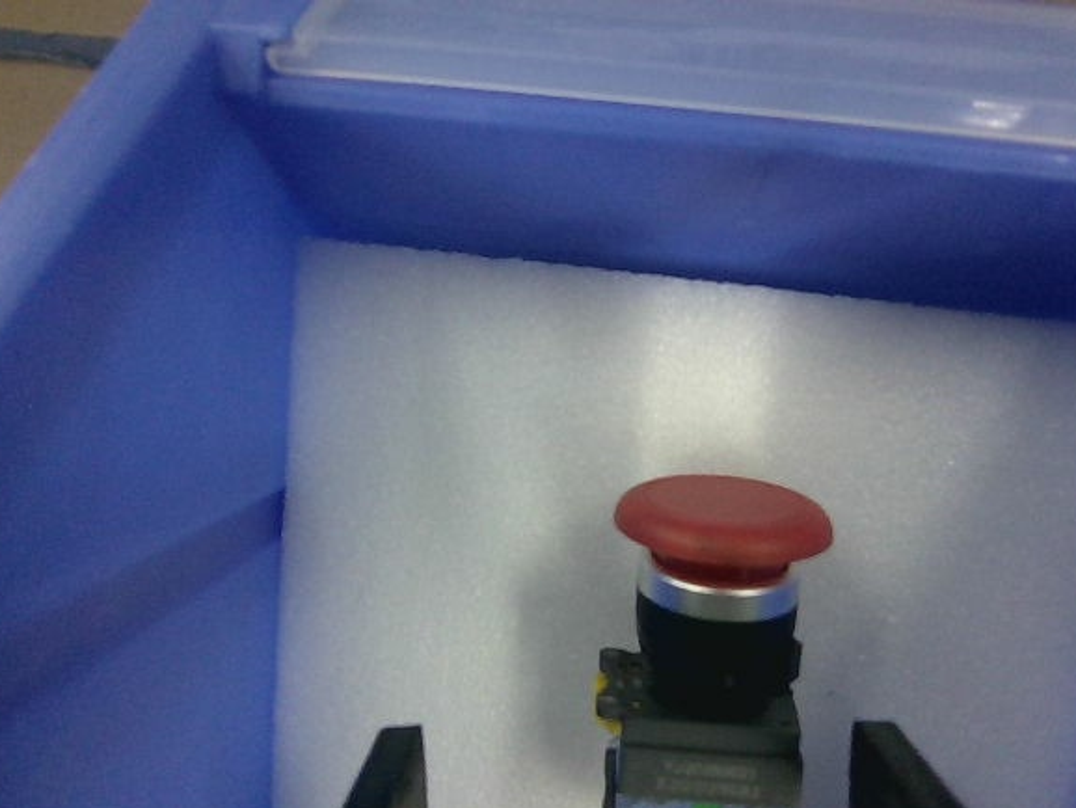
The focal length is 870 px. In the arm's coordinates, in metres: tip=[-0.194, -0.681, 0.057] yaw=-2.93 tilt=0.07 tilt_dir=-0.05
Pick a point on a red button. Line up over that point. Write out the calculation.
Red button: at (721, 615)
Where the gripper would land: (635, 758)
Error right in the image ~ 0.016 m
Error up in the image ~ 0.029 m
Image right, in the arm's axes = (cos(yaw), sin(yaw)) = (cos(-2.93), sin(-2.93)) = (-0.978, -0.210)
Image up, in the arm's axes = (-sin(yaw), cos(yaw)) = (0.210, -0.978)
Move = error right * image right + error up * image up = 0.016 * (-0.978, -0.210) + 0.029 * (0.210, -0.978) = (-0.010, -0.032) m
Target = tip + move = (-0.194, -0.681) + (-0.010, -0.032) = (-0.204, -0.713) m
Distance to move = sqrt((-0.010)**2 + (-0.032)**2) = 0.034 m
Lined up before moving (within 0.02 m)? 0.034 >= 0.02, so no
